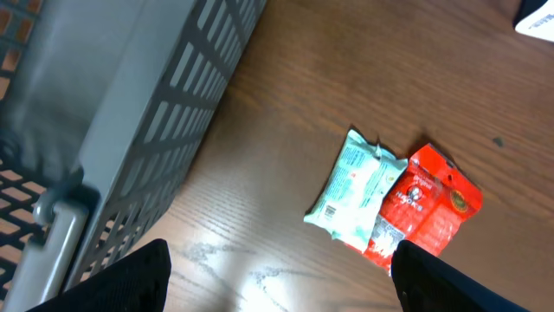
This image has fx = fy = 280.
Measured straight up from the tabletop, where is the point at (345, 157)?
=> Its height is 20 mm.
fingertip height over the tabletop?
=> I'd estimate 281 mm.
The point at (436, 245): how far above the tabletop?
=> It's 34 mm up.
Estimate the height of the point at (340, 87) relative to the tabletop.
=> Its height is 0 mm.
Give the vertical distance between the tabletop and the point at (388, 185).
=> Its height is 30 mm.
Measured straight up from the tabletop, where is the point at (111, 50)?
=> Its height is 25 mm.
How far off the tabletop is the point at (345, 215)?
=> It's 27 mm up.
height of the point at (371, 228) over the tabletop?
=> It's 28 mm up.
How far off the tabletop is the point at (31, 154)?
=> It's 31 mm up.
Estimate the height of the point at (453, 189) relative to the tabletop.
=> Its height is 24 mm.
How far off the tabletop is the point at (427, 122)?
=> Its height is 0 mm.
